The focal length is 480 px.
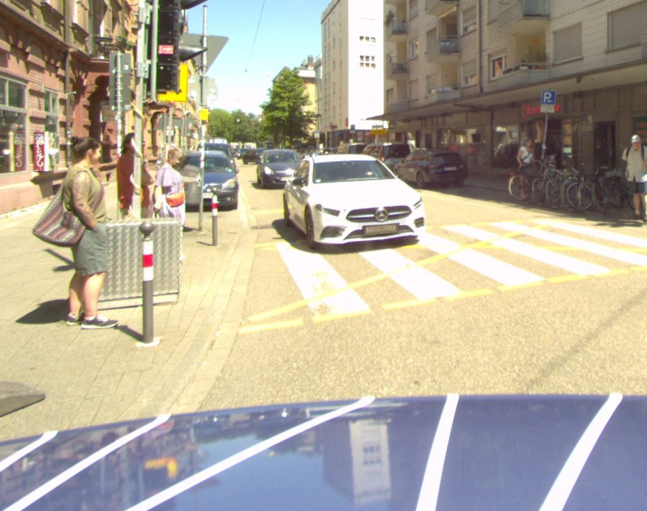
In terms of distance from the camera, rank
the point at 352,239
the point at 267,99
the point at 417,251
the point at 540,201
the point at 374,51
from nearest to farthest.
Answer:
the point at 352,239
the point at 417,251
the point at 540,201
the point at 374,51
the point at 267,99

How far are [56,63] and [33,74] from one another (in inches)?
55.8

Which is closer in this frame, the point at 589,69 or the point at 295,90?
the point at 589,69

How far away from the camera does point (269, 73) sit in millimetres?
41574

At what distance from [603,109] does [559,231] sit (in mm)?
8065

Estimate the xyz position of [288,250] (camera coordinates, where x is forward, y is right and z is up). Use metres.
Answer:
(8.71, -0.47, 0.10)

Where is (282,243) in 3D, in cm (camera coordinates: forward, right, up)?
(937, -61, 25)

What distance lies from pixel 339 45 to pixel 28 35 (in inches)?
1726

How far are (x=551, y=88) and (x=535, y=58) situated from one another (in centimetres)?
507

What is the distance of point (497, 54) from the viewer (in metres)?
19.5

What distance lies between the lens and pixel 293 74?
227 ft

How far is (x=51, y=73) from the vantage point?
15959mm

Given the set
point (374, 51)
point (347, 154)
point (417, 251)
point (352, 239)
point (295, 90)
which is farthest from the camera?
point (295, 90)

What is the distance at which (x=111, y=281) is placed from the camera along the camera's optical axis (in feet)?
13.1

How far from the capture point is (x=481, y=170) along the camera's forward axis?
22907 mm

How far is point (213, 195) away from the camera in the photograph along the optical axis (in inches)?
497

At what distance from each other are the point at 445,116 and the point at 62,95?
17.7 m

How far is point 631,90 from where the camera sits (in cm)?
1256

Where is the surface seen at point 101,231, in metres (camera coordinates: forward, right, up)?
(5.30, -1.96, 0.29)

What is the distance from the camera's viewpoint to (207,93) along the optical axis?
9.47 m

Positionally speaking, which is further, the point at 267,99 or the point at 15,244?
the point at 267,99

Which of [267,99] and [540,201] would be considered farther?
[267,99]

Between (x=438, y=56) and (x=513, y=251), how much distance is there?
758 inches
